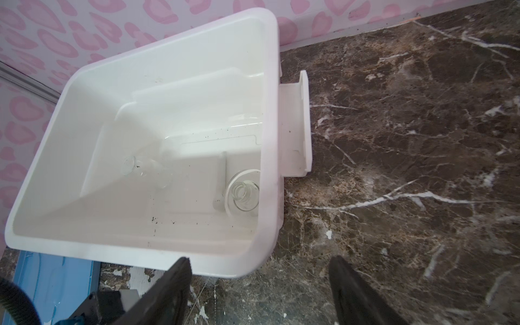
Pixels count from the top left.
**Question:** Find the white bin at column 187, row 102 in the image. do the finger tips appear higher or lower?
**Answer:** In the image, the finger tips appear lower than the white bin at column 187, row 102.

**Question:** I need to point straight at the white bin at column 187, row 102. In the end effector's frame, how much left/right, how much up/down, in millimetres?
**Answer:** It's 116 millimetres left and 35 millimetres up.

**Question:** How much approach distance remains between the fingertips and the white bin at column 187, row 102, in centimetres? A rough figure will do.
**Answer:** Roughly 26 centimetres ahead of the tips.

